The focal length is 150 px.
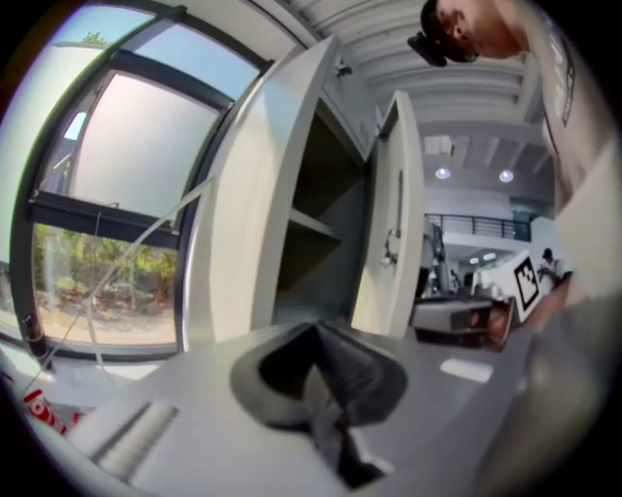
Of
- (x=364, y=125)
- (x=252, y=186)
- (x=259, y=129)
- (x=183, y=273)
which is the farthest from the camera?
(x=183, y=273)

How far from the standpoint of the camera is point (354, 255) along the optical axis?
391mm

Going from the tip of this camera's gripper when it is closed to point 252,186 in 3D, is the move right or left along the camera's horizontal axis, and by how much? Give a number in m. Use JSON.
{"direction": "left", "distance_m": 0.097}

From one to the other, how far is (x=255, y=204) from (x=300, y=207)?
0.37 meters

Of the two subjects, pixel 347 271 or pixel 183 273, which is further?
pixel 183 273

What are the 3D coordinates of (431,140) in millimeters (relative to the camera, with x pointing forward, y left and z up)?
(2954, -3469, 3174)

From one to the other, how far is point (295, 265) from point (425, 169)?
20.752 ft

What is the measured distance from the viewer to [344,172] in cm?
43.9

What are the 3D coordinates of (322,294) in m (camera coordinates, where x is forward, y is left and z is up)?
(0.430, -0.029, -0.138)

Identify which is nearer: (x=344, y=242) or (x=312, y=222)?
(x=312, y=222)

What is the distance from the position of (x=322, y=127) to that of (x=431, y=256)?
5.614ft

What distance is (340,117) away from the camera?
250 millimetres

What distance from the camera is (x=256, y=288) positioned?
0.493ft

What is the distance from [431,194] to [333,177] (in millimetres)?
6393

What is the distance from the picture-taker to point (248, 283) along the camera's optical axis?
0.16 m

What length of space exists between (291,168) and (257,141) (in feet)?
0.49

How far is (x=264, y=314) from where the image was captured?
15.8 centimetres

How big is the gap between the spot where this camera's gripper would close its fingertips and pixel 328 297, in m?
0.32

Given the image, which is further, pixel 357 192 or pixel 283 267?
pixel 283 267

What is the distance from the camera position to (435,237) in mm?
1380

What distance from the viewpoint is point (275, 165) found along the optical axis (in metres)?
0.17

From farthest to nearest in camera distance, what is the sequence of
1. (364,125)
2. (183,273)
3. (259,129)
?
(183,273) > (364,125) > (259,129)

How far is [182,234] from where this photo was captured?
0.53 m

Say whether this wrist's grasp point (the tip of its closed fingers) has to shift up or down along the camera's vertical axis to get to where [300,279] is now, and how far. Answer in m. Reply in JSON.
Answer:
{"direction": "down", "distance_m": 0.049}

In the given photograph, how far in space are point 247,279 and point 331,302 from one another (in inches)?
11.89

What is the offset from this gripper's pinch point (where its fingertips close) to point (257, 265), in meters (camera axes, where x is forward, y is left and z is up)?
(0.042, 0.068, 0.035)

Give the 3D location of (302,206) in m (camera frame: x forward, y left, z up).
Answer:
(0.528, 0.037, 0.158)
